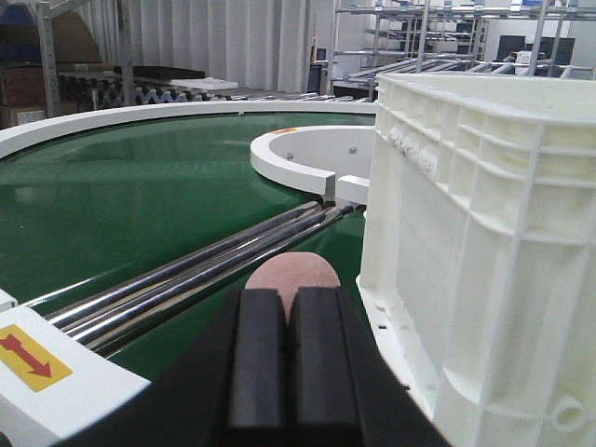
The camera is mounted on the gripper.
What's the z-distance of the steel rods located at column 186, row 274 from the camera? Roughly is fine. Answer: 52 cm
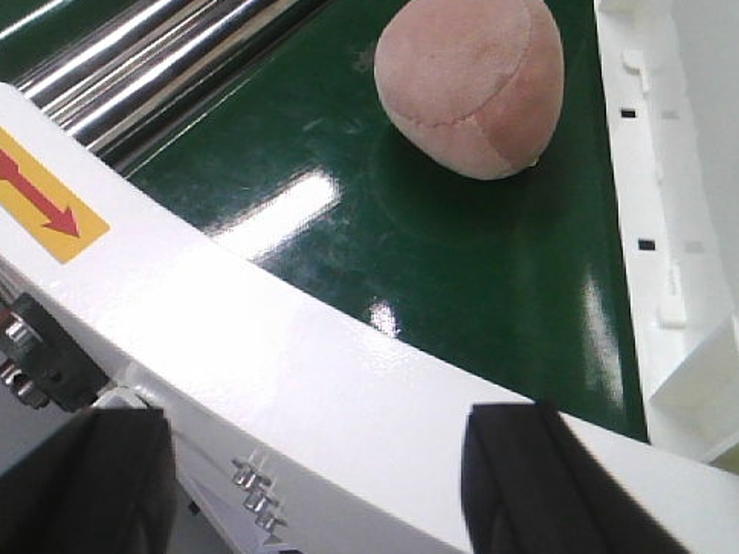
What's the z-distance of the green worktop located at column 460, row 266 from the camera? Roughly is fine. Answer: 35 cm
